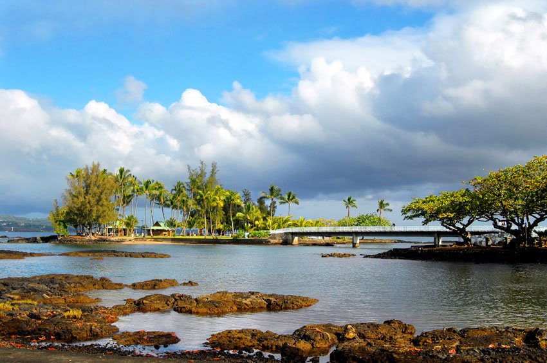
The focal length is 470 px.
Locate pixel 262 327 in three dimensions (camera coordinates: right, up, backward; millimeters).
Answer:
(-474, -6158, -19719)

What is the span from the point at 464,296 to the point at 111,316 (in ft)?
72.9

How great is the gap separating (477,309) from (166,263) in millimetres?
39535

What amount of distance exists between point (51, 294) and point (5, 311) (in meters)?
8.15

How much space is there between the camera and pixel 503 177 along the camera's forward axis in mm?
60875

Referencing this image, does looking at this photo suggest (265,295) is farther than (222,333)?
Yes

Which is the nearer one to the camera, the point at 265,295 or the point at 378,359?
the point at 378,359

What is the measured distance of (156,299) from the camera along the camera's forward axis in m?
24.2

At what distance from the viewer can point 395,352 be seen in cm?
1288

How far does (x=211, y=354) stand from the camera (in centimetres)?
1443

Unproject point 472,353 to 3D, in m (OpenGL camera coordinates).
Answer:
(5.55, -4.78, -13.05)

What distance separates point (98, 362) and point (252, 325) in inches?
361

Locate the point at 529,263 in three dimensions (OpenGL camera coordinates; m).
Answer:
(31.39, -10.07, -57.53)

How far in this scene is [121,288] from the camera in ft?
105

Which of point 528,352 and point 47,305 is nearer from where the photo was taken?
point 528,352

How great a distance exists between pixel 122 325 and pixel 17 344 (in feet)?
15.9

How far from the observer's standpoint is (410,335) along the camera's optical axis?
689 inches

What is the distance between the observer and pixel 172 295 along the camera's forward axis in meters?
25.5

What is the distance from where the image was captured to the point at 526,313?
24.1 metres

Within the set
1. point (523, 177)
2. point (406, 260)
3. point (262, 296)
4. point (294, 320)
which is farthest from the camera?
point (406, 260)

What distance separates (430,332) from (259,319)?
324 inches

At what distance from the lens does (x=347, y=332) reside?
1692 centimetres

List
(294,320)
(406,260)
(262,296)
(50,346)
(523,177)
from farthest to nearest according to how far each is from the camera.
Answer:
(406,260) > (523,177) > (262,296) > (294,320) > (50,346)
